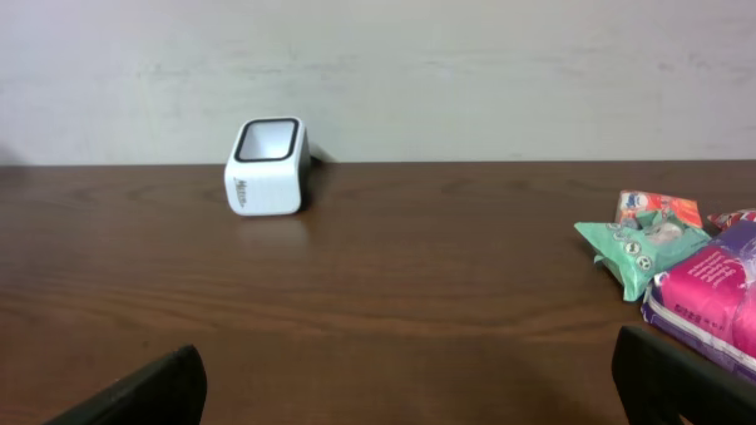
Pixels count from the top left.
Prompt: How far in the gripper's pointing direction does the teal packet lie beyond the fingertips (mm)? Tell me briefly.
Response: I'd say 228 millimeters.

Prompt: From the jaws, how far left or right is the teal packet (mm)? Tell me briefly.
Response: Close to 202 millimeters to the right.

